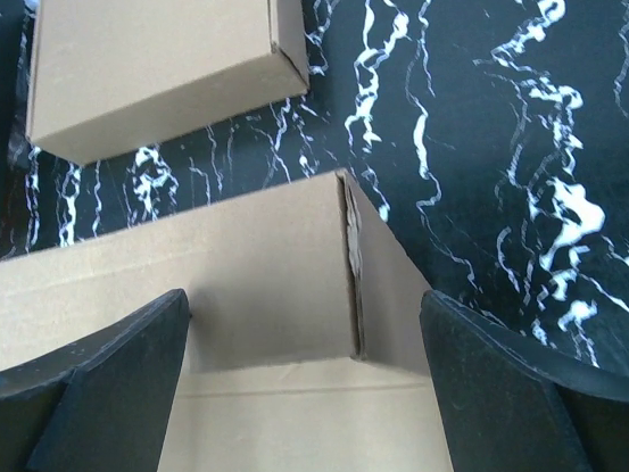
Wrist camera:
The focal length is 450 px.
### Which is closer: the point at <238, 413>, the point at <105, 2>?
The point at <238, 413>

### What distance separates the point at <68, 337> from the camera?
6.7 inches

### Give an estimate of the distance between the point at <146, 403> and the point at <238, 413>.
9.5 inches

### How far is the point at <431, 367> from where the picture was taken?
5.4 inches

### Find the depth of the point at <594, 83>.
11.4 inches

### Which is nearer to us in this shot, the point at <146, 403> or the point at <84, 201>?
The point at <146, 403>

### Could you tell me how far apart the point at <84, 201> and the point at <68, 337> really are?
12.5 inches

